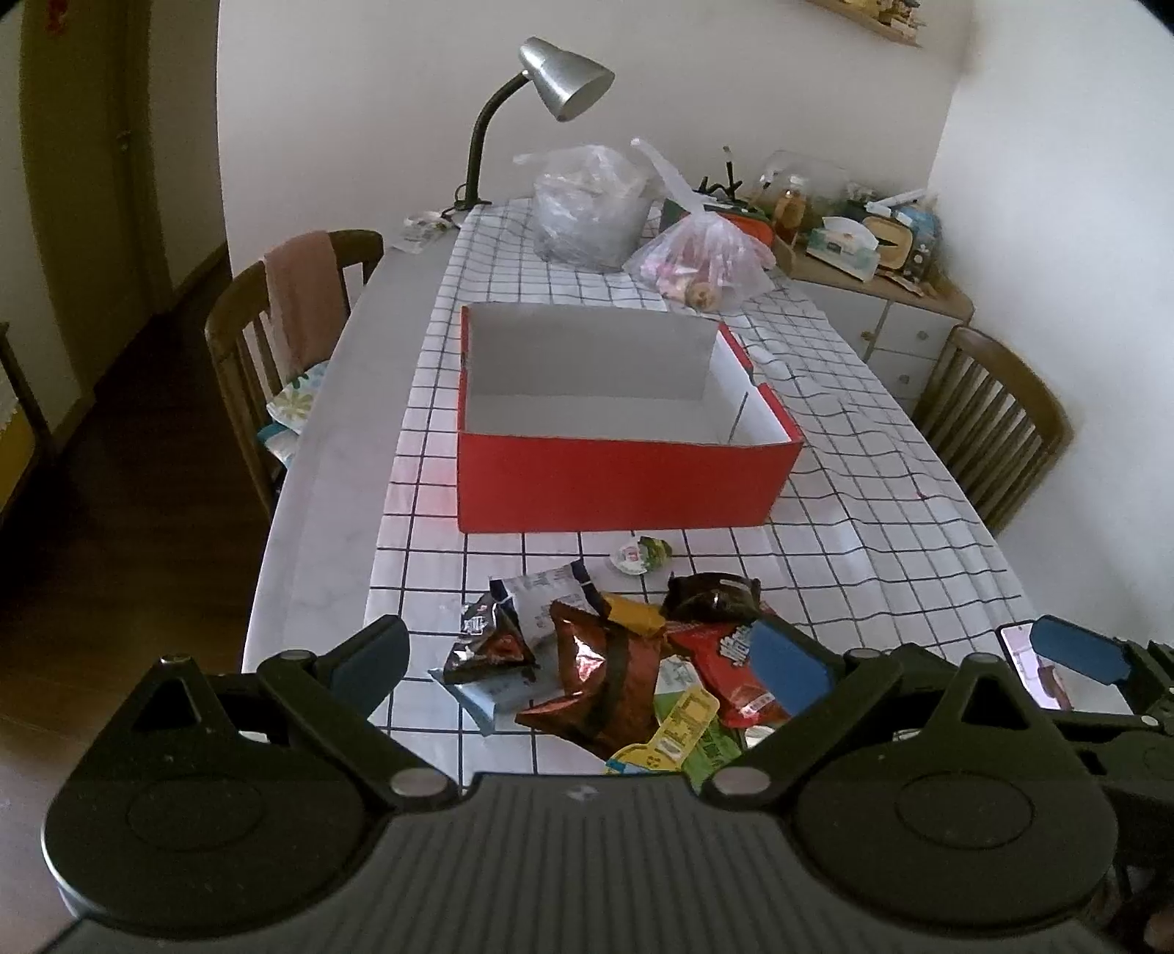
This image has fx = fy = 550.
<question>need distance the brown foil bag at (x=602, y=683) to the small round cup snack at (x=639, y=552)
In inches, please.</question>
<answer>Roughly 5.8 in in a straight line.</answer>
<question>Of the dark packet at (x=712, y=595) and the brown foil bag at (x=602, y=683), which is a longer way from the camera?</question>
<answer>The dark packet is further.</answer>
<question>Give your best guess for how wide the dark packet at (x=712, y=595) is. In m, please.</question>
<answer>About 0.039 m.</answer>
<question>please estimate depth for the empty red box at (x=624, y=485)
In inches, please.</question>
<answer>I'd say 16.9 in.</answer>
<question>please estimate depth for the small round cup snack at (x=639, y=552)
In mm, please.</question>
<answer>Looks like 439 mm.</answer>
